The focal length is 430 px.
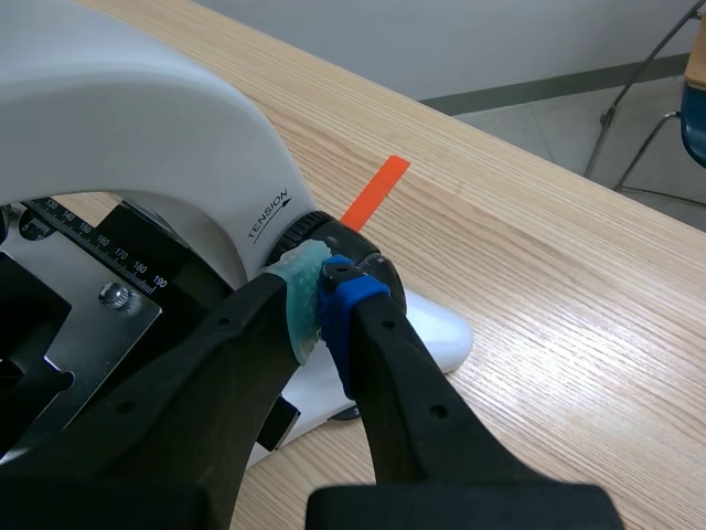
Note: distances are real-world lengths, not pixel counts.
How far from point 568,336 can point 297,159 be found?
276 millimetres

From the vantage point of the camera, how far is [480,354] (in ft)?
1.05

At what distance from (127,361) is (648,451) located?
32.2 cm

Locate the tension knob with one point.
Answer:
[331,237]

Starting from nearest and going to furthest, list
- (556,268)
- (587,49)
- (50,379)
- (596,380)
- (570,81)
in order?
(50,379) < (596,380) < (556,268) < (587,49) < (570,81)

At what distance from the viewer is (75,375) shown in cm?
13.9

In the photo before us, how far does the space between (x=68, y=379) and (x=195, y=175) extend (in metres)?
0.08

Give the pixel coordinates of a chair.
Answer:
[693,122]

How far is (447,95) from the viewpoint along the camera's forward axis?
4.548ft

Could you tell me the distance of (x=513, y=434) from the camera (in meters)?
0.30

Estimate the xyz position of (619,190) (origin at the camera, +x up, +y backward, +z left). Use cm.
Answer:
(22.7, -134.1, -81.4)

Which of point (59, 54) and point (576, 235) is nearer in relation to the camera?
point (59, 54)

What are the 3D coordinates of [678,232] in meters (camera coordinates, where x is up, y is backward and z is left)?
(0.025, -0.348, -0.260)

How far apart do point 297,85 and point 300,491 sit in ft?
1.22

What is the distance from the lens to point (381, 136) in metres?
0.41

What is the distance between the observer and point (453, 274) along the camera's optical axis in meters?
0.35

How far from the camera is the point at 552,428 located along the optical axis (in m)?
0.30

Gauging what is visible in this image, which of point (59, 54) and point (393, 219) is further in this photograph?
point (393, 219)

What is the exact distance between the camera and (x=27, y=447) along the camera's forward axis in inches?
5.15
